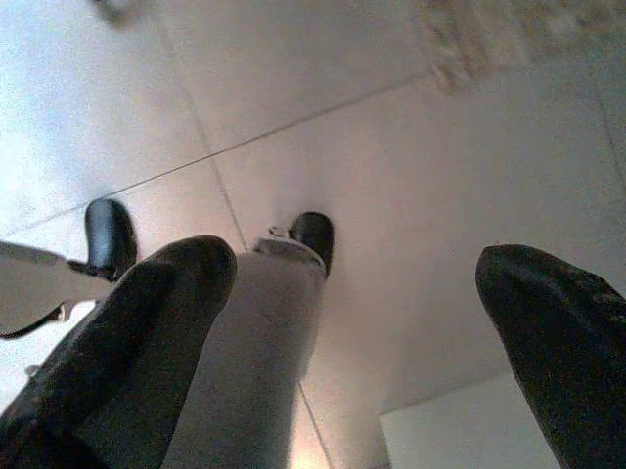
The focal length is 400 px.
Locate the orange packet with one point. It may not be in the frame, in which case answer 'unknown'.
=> unknown
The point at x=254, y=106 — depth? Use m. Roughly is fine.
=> 0.57 meters
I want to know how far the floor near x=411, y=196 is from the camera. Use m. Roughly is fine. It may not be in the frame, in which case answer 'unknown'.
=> 0.58 meters
